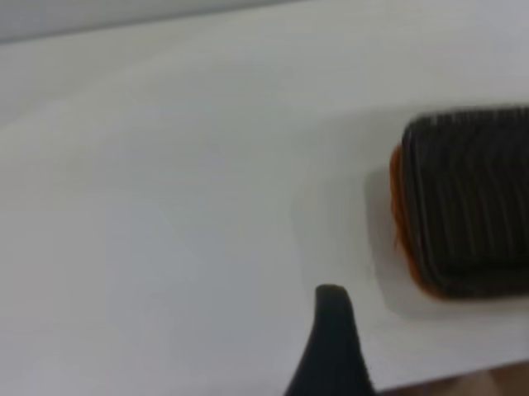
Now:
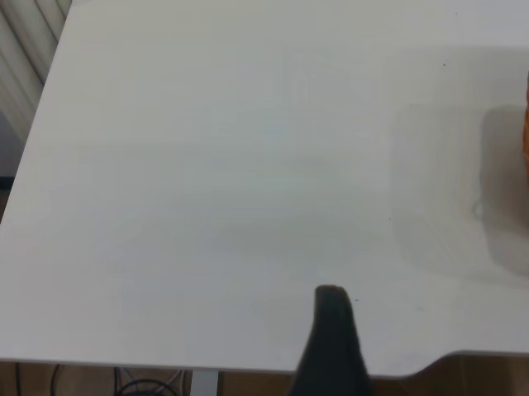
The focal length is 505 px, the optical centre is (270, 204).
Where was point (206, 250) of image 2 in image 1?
[153, 362]
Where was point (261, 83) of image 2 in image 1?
[168, 187]
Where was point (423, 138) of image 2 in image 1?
[315, 212]
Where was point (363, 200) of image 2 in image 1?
[276, 283]
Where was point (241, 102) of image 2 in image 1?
[154, 211]
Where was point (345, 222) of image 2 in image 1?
[264, 306]
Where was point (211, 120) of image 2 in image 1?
[130, 234]
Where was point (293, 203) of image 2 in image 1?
[218, 299]
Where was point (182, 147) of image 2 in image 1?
[110, 267]
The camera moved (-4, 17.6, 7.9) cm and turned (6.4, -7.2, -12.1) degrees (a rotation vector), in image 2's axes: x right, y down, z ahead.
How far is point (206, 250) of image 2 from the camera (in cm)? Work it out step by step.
Match in image 1: (153, 362)
Lens distortion: small
Corrected for the turn = (153, 362) rotated by (-6.4, 7.2, 12.1) degrees = (178, 399)
Disparity in y = 399 - 250 = 149 px
Pixels from centre = 399 - 204 = 195 px
Depth = (focal length * move down - pixels from centre * move ahead) / disparity = (505 * 17.6 - 195 * 7.9) / 149 = (8888 - 1540.5) / 149 = 7347.5 / 149 = 49.3 cm
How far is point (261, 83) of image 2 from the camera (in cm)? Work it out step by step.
Match in image 1: (168, 187)
Lens distortion: small
Corrected for the turn = (168, 187) rotated by (-6.4, 7.2, 12.1) degrees = (232, 229)
Disparity in y = 229 - 83 = 146 px
Pixels from centre = 229 - 204 = 25 px
Depth = (focal length * move down - pixels from centre * move ahead) / disparity = (505 * 17.6 - 25 * 7.9) / 146 = (8888 - 197.5) / 146 = 8690.5 / 146 = 59.5 cm
